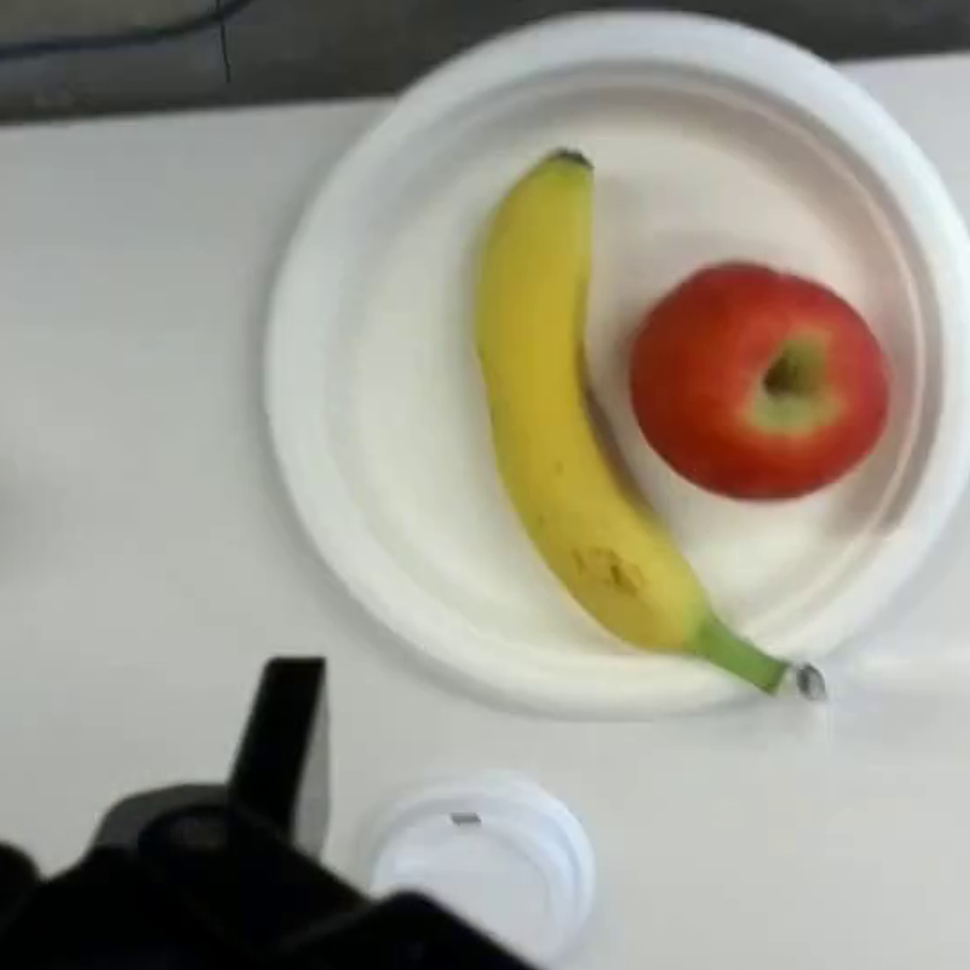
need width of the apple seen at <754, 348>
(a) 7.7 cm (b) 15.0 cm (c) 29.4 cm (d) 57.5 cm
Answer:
a
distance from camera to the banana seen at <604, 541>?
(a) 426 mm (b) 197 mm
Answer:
a
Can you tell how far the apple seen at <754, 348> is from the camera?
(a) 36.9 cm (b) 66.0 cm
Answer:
a
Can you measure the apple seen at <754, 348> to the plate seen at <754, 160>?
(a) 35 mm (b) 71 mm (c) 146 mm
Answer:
b
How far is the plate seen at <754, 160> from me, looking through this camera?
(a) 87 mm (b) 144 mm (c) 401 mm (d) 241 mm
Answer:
c
